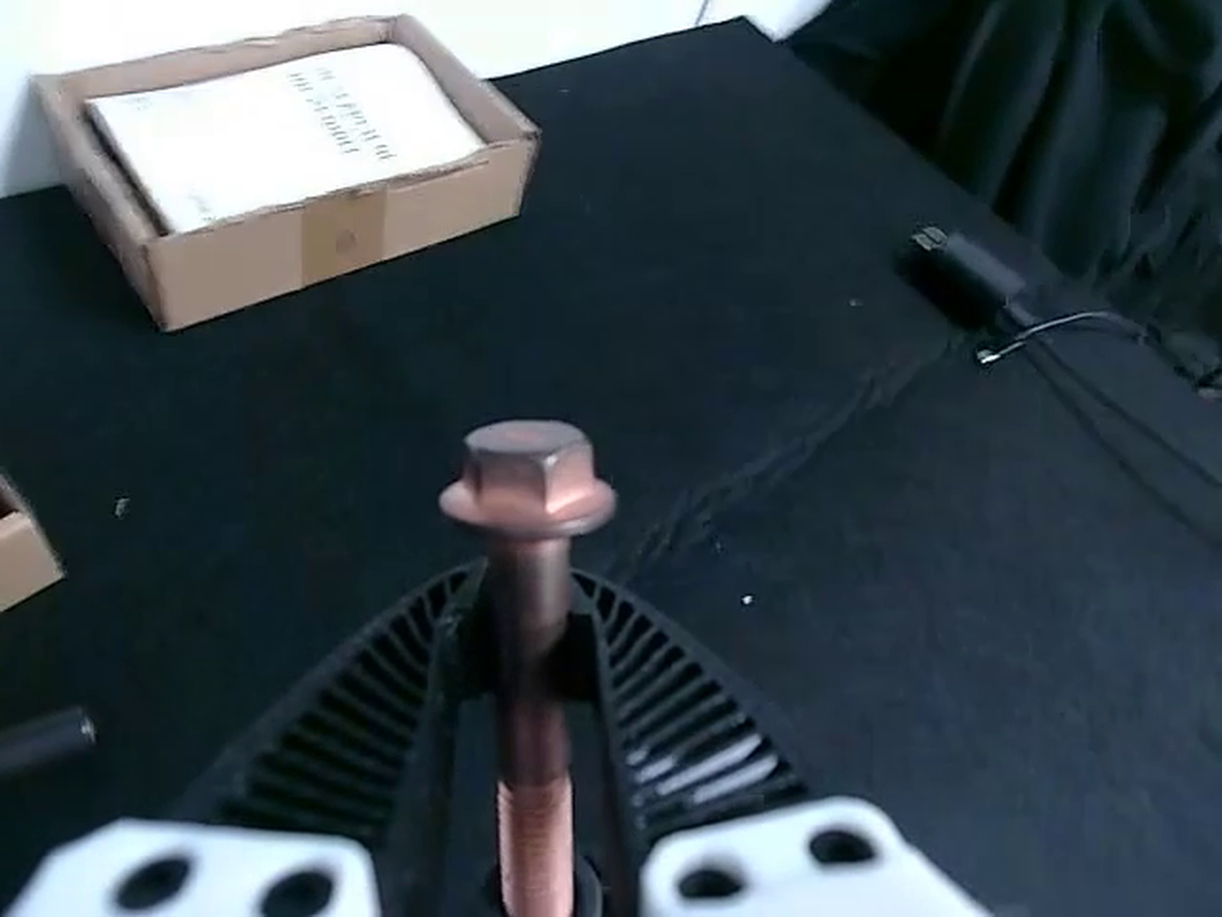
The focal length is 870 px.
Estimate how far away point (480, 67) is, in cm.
45.8
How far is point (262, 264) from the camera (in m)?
0.341
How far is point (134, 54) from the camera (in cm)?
34.9
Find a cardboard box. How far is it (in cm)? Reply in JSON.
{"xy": [218, 268], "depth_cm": 32.8}
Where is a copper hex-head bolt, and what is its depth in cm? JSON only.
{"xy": [531, 491], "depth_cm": 10.7}
